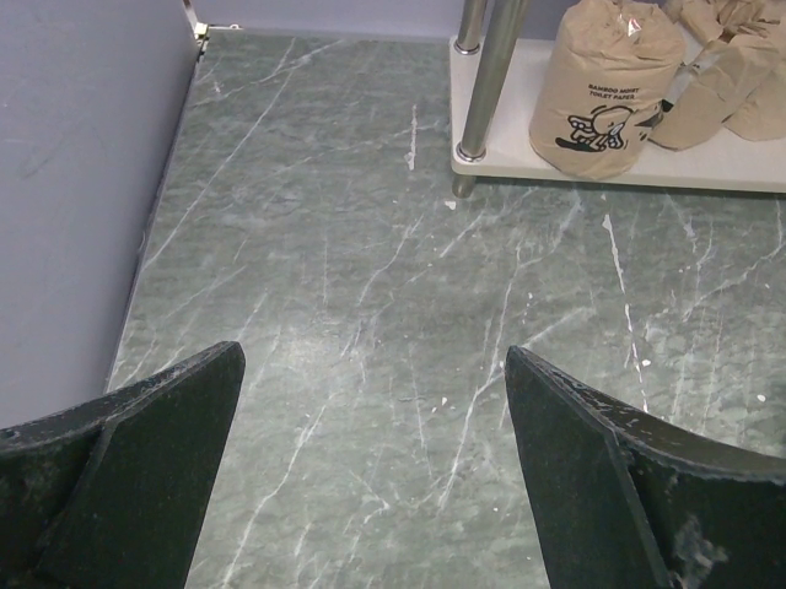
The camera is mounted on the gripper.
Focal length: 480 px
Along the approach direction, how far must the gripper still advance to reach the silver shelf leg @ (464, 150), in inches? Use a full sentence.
Counting only the direction the gripper points, the silver shelf leg @ (464, 150) is ahead of the jaw tips by 13.6 inches.
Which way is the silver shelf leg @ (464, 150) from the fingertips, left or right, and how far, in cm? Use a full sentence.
Measured sideways from the fingers, the position of the silver shelf leg @ (464, 150) is 6.8 centimeters to the right.
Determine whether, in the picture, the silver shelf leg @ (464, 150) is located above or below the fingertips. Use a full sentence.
The silver shelf leg @ (464, 150) appears above the fingertips in the picture.
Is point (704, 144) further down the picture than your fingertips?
No.
